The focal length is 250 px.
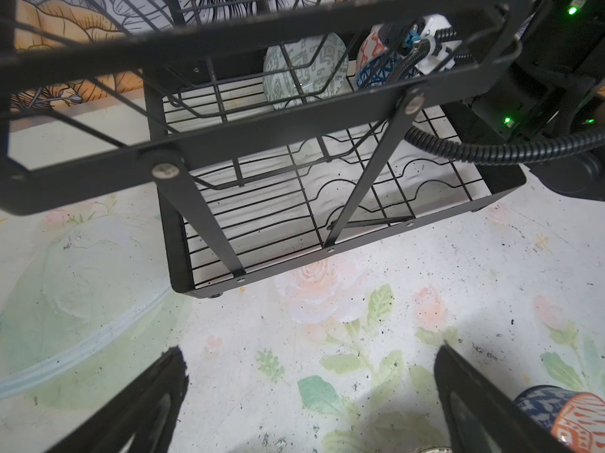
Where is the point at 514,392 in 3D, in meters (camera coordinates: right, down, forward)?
(0.243, 0.177, 0.288)

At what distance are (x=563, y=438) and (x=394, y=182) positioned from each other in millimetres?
295

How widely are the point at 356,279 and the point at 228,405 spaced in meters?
0.19

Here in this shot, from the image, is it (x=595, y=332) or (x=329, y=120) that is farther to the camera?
(x=595, y=332)

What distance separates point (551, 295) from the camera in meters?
0.33

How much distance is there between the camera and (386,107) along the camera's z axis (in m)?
0.10

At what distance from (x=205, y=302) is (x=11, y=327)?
0.20m

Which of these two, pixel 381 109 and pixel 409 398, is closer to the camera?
pixel 381 109

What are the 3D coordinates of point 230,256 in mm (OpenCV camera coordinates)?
(-54, 21, 196)

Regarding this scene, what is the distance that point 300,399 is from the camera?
277 mm

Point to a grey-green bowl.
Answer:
(304,70)

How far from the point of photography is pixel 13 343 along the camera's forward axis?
28.0cm

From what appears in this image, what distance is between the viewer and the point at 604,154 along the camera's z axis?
0.18 meters

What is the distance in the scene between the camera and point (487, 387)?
0.236 ft

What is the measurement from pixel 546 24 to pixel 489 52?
156 mm

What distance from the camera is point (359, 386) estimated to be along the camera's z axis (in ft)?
0.93

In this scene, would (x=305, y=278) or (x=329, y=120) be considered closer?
(x=329, y=120)

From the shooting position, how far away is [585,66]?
17.3cm
